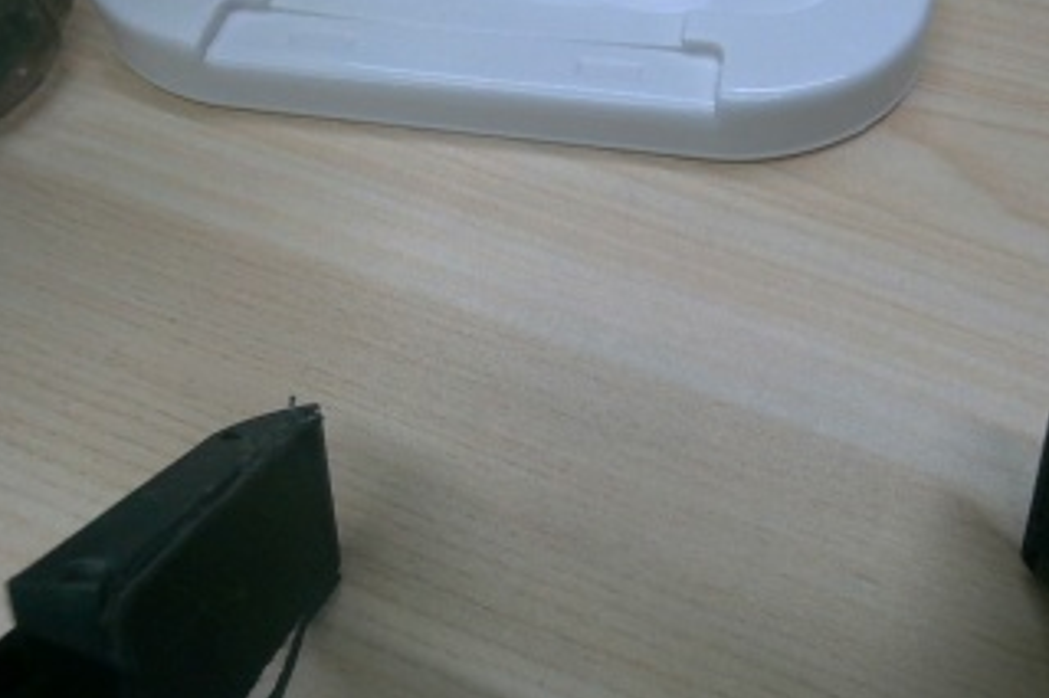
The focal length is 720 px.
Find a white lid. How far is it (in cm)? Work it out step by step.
Position in the image: (696, 73)
Edge pixels: (145, 75), (912, 75)
Span in pixels = 912 - 145 = 767 px
True span ≈ 14.5 cm
Depth = focal length * true span / span in pixels = 720 * 14.5 / 767 = 13.6 cm
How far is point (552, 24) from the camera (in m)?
0.132
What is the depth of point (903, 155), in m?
0.131
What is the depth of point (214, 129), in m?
0.135
